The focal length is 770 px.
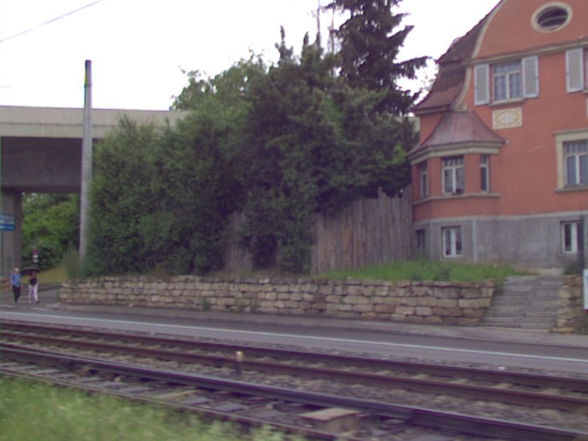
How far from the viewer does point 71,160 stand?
157 feet

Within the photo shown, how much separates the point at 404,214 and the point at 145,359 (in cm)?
1954

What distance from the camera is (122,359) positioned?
12.7m

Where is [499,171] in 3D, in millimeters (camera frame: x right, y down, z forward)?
(7722, -1773, 28886)

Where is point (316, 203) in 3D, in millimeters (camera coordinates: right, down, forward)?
(832, -608, 27976)

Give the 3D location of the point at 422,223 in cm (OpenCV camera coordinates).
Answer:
(507, 13, 3028)

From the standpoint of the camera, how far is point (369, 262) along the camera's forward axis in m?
29.5

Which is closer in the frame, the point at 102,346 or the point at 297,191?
the point at 102,346

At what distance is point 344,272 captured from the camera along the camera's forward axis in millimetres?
25578

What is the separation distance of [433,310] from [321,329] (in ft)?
11.2

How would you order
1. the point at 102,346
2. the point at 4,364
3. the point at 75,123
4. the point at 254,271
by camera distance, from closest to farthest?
1. the point at 4,364
2. the point at 102,346
3. the point at 254,271
4. the point at 75,123

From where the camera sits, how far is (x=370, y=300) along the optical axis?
2465 centimetres

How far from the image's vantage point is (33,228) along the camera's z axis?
8007cm

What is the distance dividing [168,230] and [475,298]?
14.6m

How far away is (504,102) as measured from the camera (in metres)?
29.0

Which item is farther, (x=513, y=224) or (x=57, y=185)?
(x=57, y=185)

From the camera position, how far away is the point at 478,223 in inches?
1123

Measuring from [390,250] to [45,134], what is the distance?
76.1 ft

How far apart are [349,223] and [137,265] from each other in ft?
34.9

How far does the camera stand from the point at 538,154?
2818 cm

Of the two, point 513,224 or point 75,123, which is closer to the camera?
point 513,224

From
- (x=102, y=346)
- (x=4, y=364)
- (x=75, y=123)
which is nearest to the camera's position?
(x=4, y=364)

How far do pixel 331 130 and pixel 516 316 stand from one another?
8922 mm
